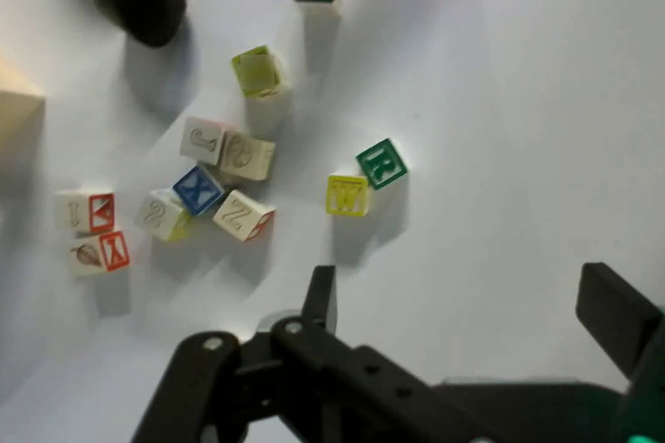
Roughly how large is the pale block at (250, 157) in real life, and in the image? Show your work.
True size ≈ 3.6 cm
Opposite edges: (223, 150), (270, 162)
Size in pixels = √((270 − 223)² + (162 − 150)²) = 49 px
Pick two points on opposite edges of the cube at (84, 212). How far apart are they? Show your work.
True size ≈ 3.3 cm
Opposite edges: (84, 190), (84, 233)
Size in pixels = 233 − 190 = 43 px
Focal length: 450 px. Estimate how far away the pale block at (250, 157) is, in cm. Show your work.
Depth = focal length × true size / size in pixels = 450 × 3.6 / 49 = 33.1 cm
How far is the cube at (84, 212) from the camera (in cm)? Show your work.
Depth = focal length × true size / size in pixels = 450 × 3.3 / 43 = 34.5 cm
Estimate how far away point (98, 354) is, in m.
0.424
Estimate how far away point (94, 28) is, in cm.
37.2
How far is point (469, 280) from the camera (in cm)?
36.9
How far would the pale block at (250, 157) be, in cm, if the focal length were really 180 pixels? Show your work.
Depth = focal length × true size / size in pixels = 180 × 3.6 / 49 = 13.2 cm
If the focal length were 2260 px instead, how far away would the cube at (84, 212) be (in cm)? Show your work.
Depth = focal length × true size / size in pixels = 2260 × 3.3 / 43 = 173.4 cm
